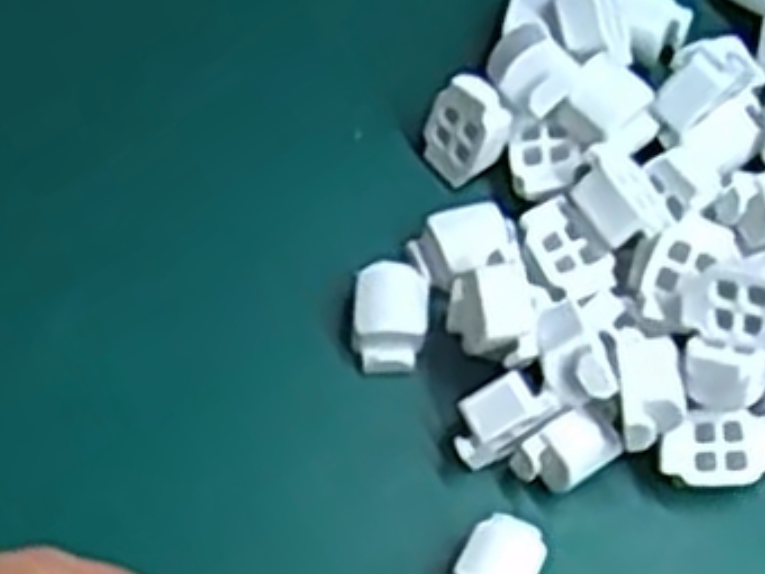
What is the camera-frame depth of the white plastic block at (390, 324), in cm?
37.9
